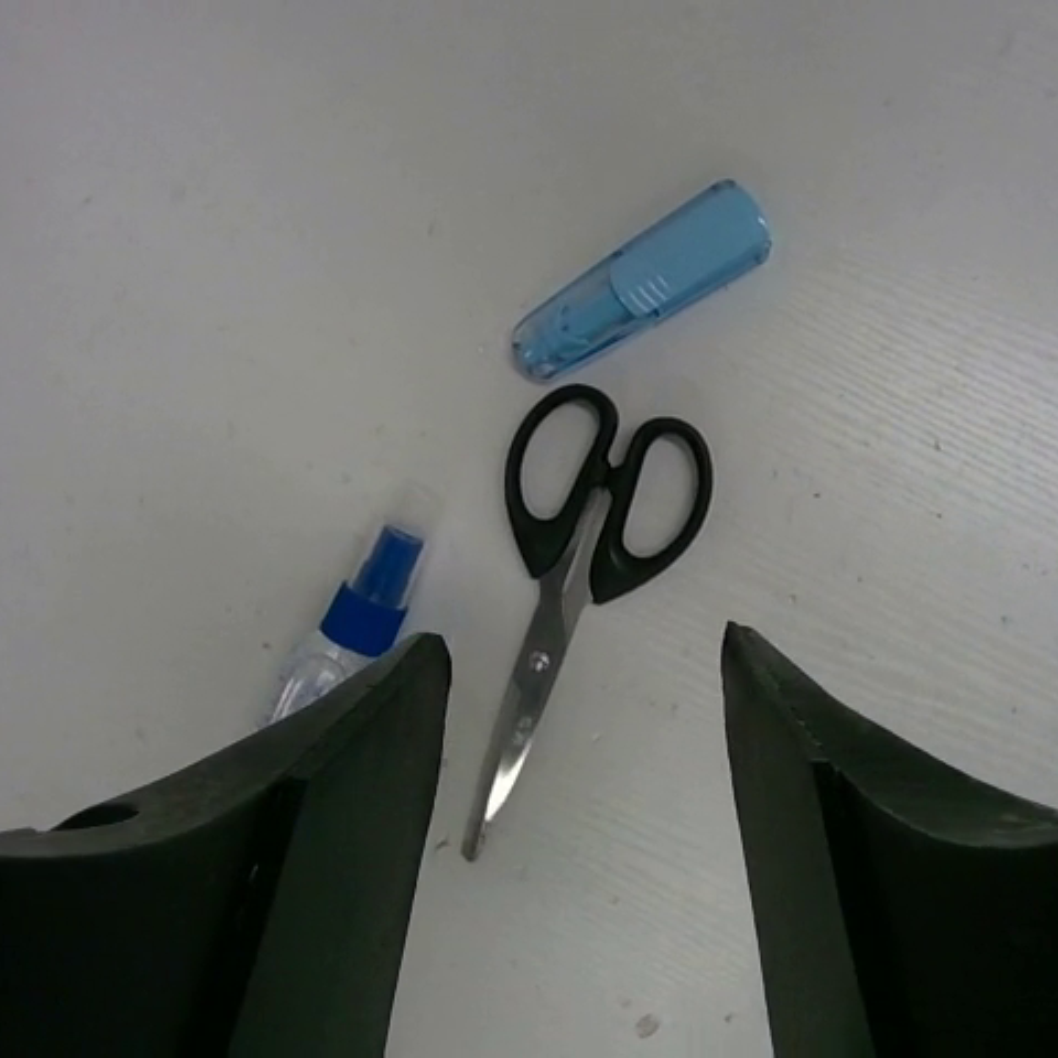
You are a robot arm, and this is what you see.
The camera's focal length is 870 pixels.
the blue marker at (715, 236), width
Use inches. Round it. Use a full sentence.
From the image, the width of the blue marker at (715, 236) is estimated at 1 in.
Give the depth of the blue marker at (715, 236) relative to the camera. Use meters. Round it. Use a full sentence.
Seen from the camera, the blue marker at (715, 236) lies at a depth of 0.26 m.
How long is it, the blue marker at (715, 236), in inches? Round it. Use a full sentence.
The true length of the blue marker at (715, 236), not its pixel size, is 3 in.
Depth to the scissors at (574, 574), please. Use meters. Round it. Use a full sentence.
Measured from the camera, the scissors at (574, 574) is 0.28 m away.
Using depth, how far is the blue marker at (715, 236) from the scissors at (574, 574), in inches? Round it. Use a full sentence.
Taking depth into account, the blue marker at (715, 236) and the scissors at (574, 574) are 4 in apart.
